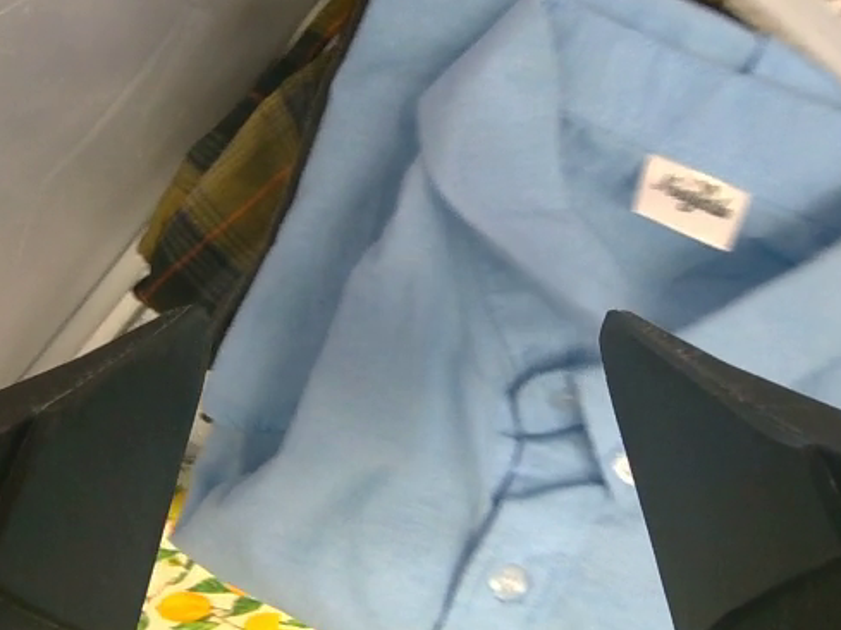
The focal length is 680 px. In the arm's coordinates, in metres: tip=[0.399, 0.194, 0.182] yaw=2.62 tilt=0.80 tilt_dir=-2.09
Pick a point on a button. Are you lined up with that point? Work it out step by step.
Button: at (509, 582)
Spot straight below the gripper: (405, 289)
Gap right in the image ~ 0.032 m
Gap up in the image ~ -0.088 m
Image right, in the arm's axes = (cos(yaw), sin(yaw)) = (cos(2.62), sin(2.62)) = (-0.867, 0.498)
Image up, in the arm's axes = (-sin(yaw), cos(yaw)) = (-0.498, -0.867)
Move = gap right * image right + gap up * image up = 0.032 * (-0.867, 0.498) + (-0.088) * (-0.498, -0.867) = (0.016, 0.092) m
Goal = tip + move = (0.399, 0.194) + (0.016, 0.092) = (0.415, 0.286) m
Distance to move = sqrt(0.016**2 + 0.092**2) = 0.093 m
Lined up (within 0.02 m)? 0.093 >= 0.02, so no
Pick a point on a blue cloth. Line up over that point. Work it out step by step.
Blue cloth: at (413, 462)
Spot straight below the gripper: (405, 289)
Gap right in the image ~ 0.003 m
Gap up in the image ~ -0.051 m
Image right, in the arm's axes = (cos(yaw), sin(yaw)) = (cos(2.62), sin(2.62)) = (-0.867, 0.498)
Image up, in the arm's axes = (-sin(yaw), cos(yaw)) = (-0.498, -0.867)
Move = gap right * image right + gap up * image up = 0.003 * (-0.867, 0.498) + (-0.051) * (-0.498, -0.867) = (0.023, 0.046) m
Goal = tip + move = (0.399, 0.194) + (0.023, 0.046) = (0.422, 0.240) m
Distance to move = sqrt(0.023**2 + 0.046**2) = 0.051 m
Lined up already (within 0.02 m)? 0.051 >= 0.02, so no
